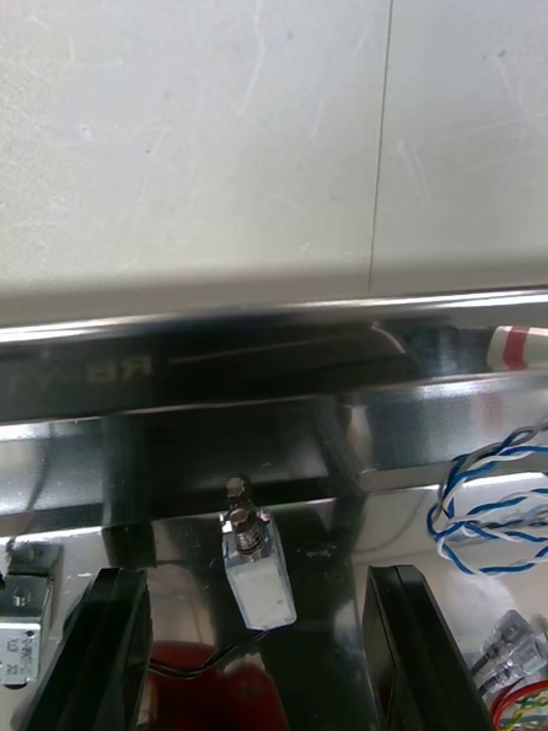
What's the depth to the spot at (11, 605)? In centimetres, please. Depth: 9.6 cm.
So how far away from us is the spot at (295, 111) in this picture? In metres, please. Approximately 0.071 m.
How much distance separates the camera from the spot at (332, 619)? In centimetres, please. Close to 13.0 cm.
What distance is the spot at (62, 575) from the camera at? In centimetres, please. It's roughly 10.6 cm from the lens.
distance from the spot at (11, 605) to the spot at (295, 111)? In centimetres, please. It's about 10.6 cm.
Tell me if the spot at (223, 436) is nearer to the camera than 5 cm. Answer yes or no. No.
